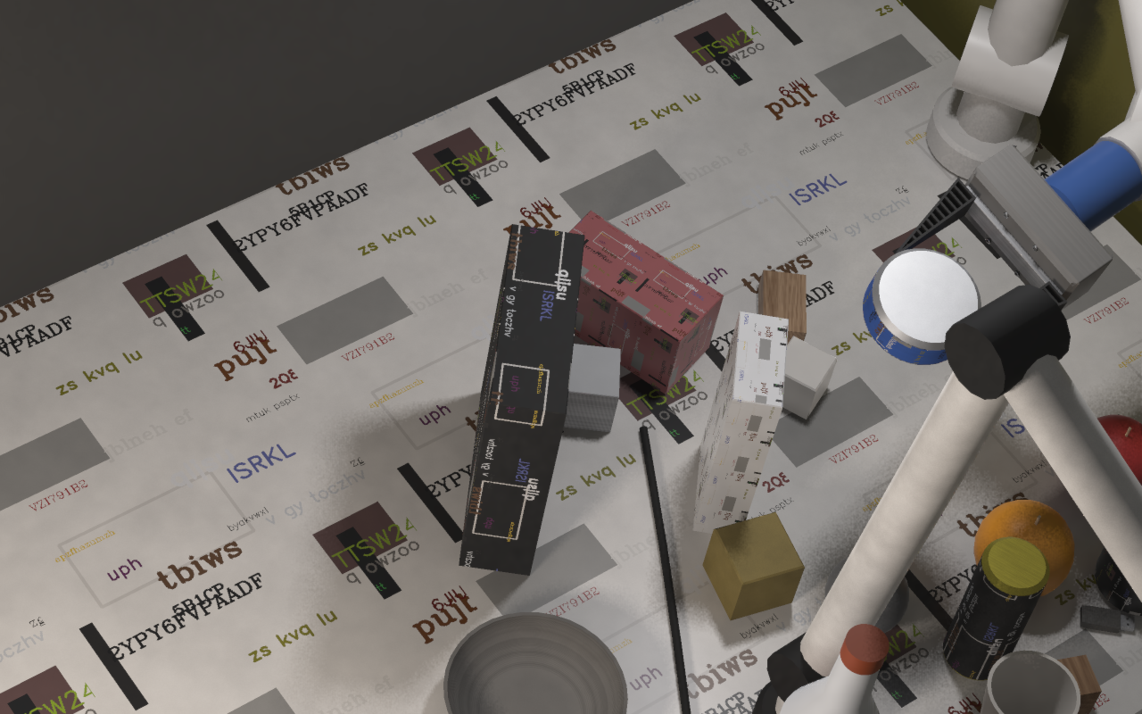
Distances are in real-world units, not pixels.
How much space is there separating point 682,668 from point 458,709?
18.4cm

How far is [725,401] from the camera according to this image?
2234 millimetres

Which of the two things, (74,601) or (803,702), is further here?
(74,601)

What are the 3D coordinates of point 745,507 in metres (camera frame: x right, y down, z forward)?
(0.139, 0.120, 2.296)

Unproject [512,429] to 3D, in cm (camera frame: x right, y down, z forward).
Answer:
(-4.3, 5.4, 212.9)

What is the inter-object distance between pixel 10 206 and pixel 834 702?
2.576ft

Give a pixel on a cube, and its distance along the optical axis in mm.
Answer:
[806, 377], 2387 mm

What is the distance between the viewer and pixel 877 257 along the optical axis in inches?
99.71

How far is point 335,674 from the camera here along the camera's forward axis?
7.233 feet

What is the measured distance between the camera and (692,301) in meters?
2.379

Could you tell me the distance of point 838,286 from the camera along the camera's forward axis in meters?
2.506

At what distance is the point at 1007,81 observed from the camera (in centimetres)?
251.3

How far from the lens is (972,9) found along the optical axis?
270.5 centimetres

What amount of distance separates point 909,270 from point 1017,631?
0.299m

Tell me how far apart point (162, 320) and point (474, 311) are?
0.858 ft

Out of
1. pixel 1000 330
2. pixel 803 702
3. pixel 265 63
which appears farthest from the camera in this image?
pixel 265 63

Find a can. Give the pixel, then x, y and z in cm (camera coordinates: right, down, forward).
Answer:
(996, 606), at (32.4, 19.0, 219.3)

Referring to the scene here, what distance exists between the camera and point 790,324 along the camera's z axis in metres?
2.444

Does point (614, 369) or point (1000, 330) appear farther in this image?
point (614, 369)
